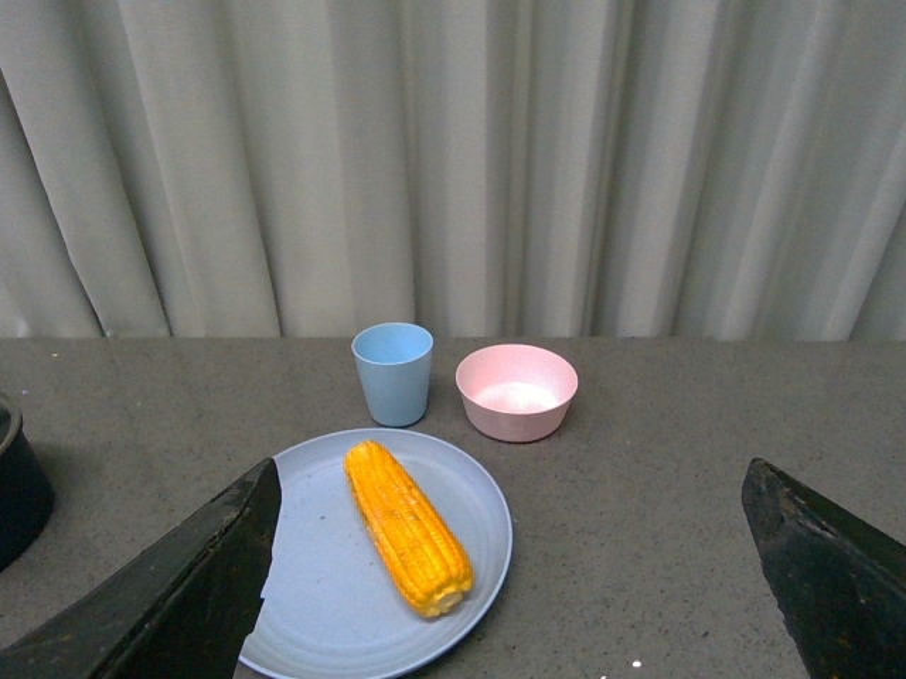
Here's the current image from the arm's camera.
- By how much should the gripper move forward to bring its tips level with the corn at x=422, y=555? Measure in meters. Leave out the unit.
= 0.174
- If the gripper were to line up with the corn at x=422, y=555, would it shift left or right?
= left
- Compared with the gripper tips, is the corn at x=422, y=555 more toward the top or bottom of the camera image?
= bottom
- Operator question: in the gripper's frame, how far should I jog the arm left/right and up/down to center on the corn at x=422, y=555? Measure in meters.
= left 0.029, down 0.233
